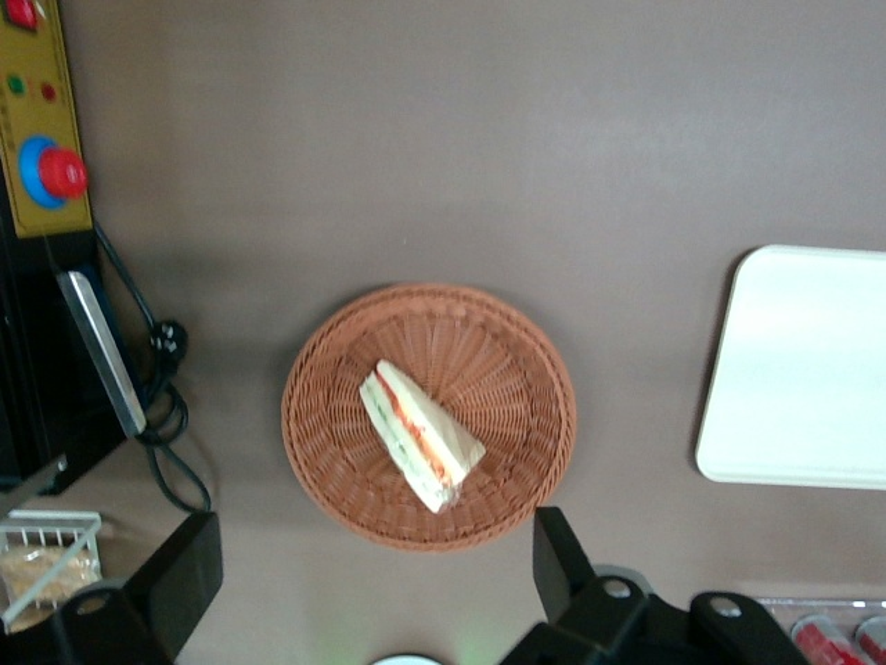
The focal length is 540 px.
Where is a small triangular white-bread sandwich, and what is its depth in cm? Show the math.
Pixel: (429, 444)
Edge pixels: (390, 456), (440, 406)
Size in the image = √((440 − 390)² + (456 − 406)²) = 71 px
Real size ≈ 6.9 cm
Depth = focal length × real size / size in the image = 540 × 6.9 / 71 = 52.5 cm
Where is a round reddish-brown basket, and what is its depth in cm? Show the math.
Pixel: (478, 356)
Edge pixels: (283, 417), (575, 417)
Size in the image = 575 − 283 = 292 px
Real size ≈ 29.0 cm
Depth = focal length × real size / size in the image = 540 × 29.0 / 292 = 53.6 cm
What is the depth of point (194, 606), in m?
0.128
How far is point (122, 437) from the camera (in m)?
0.577
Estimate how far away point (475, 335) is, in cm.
54.9
